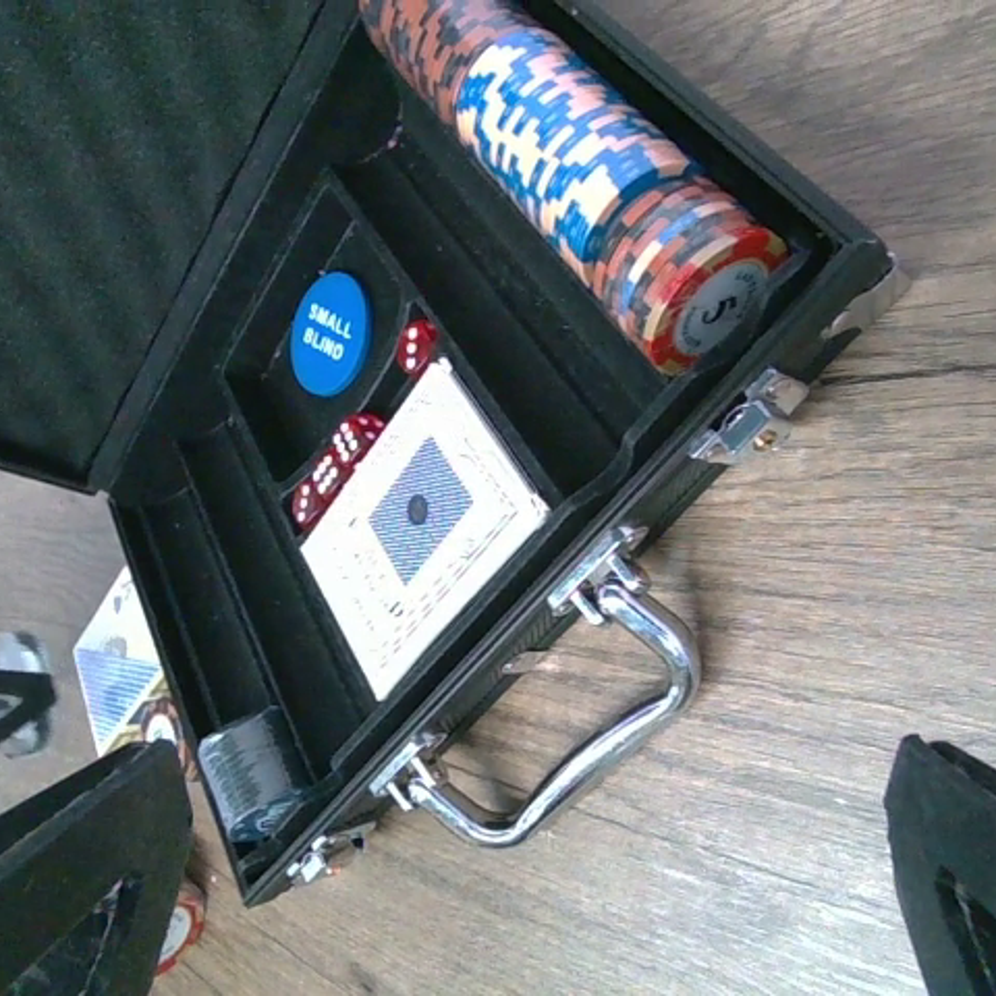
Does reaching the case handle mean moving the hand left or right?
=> Right
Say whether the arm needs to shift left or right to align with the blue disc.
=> Left
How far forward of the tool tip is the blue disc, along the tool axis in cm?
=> 24.0 centimeters
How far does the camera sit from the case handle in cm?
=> 20.8 centimeters
